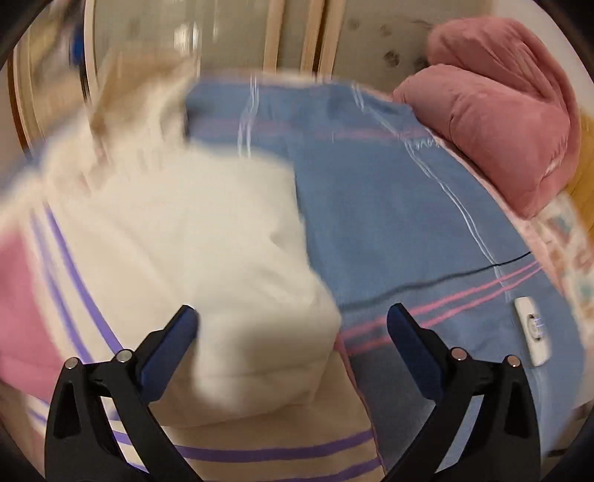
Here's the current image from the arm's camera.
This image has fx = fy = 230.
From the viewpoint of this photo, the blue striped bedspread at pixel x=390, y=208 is 0.262 m away.
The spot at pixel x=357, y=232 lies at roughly 0.228 m from the camera.
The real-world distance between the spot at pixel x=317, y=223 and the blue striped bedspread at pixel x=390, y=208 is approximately 0.103 m.
